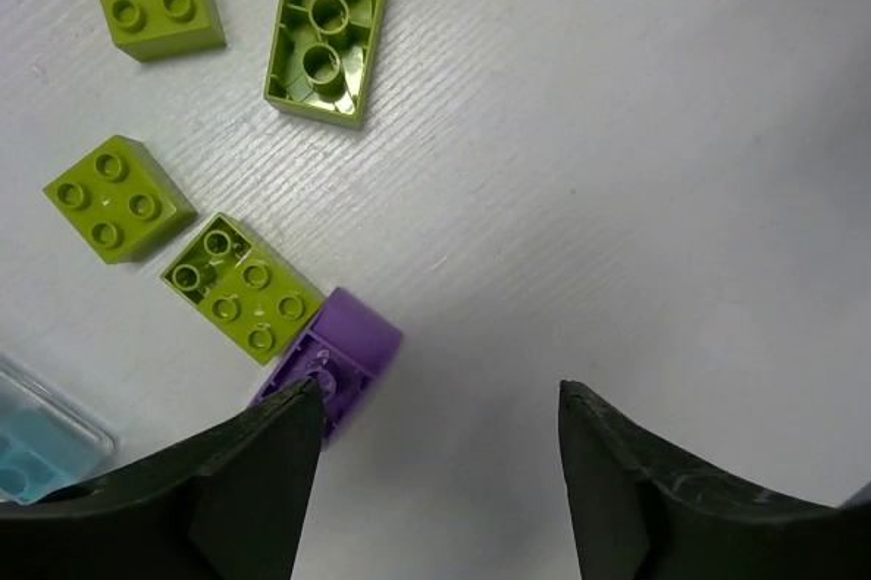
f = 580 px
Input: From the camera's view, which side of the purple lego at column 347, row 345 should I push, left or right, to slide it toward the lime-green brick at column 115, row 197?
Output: Right
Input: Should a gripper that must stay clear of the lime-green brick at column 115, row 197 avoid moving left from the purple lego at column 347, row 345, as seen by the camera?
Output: Yes
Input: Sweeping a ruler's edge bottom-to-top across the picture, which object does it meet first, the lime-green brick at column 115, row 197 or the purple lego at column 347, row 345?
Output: The purple lego
